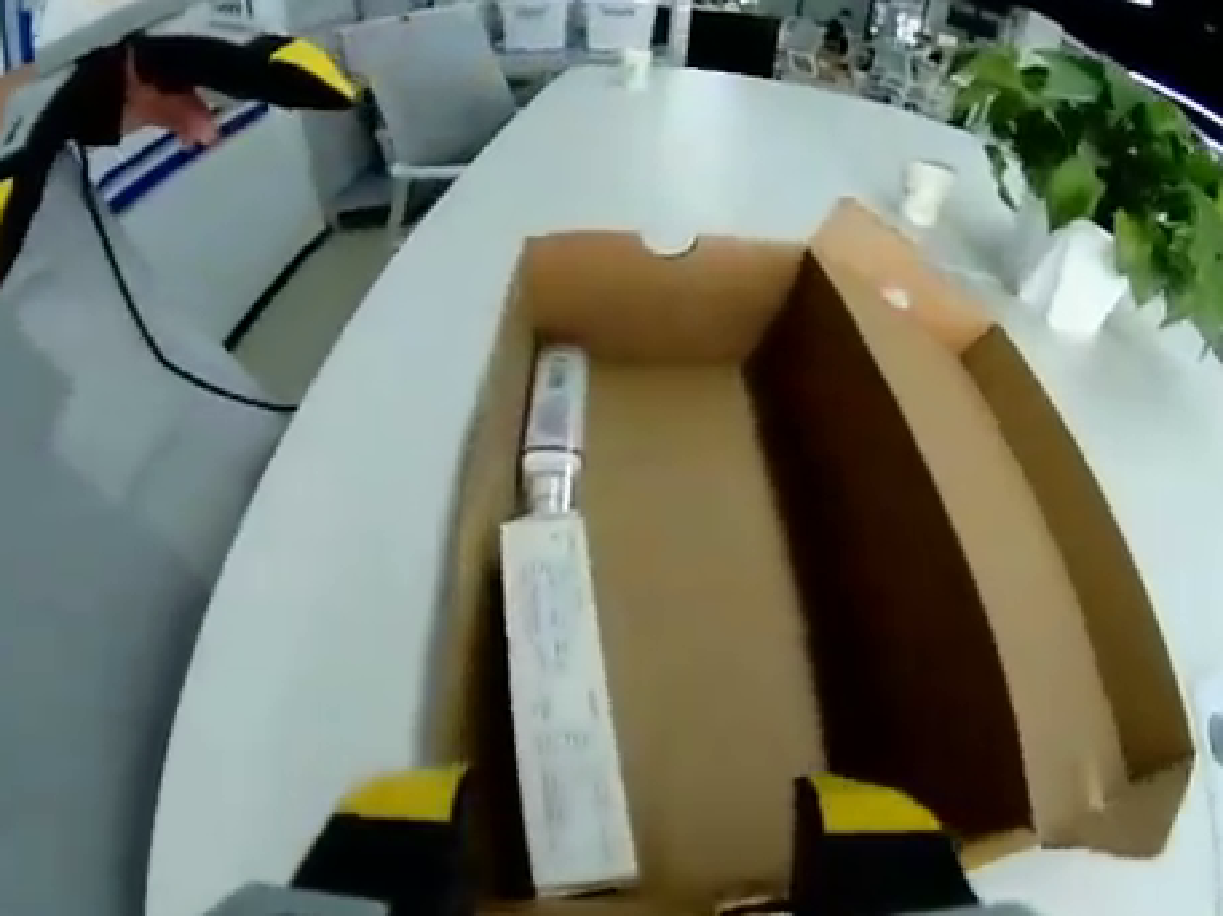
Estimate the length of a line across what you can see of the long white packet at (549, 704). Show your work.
Physical size ≈ 2.7 cm
Edges: (512, 710), (608, 697)
Apparent size = √((608 − 512)² + (710 − 697)²) = 97 px
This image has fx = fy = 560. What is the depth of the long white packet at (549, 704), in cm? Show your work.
Distance from the camera = focal length × physical size ÷ apparent size = 560 × 2.7 ÷ 97 = 15.6 cm
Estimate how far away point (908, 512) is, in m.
0.188
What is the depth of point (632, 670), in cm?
21.8
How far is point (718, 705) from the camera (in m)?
0.211
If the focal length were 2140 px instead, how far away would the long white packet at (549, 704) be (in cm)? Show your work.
Distance from the camera = focal length × physical size ÷ apparent size = 2140 × 2.7 ÷ 97 = 59.6 cm
